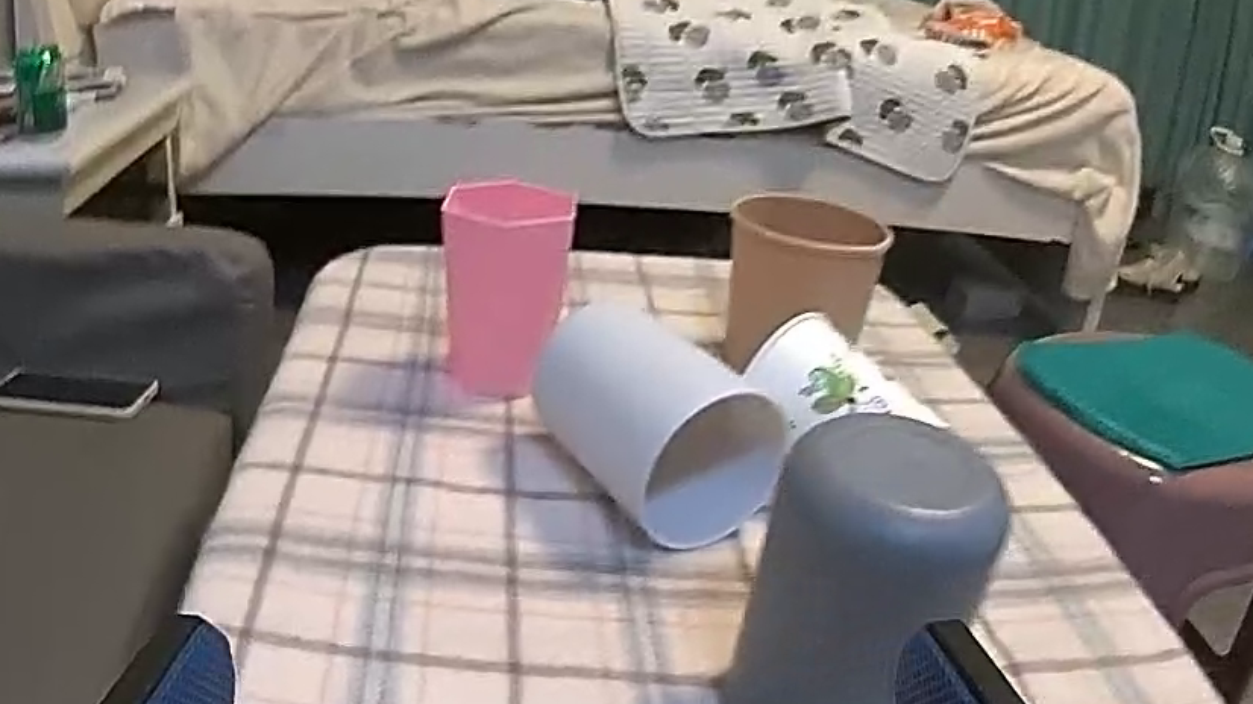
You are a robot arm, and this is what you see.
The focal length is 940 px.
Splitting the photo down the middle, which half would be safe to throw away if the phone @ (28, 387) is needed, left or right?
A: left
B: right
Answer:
B: right
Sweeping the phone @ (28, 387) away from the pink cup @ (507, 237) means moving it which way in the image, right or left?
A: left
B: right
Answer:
A: left
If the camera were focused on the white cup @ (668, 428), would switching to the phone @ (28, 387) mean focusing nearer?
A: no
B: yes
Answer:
A: no
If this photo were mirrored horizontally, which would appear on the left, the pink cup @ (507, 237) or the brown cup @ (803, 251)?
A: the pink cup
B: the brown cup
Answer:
B: the brown cup
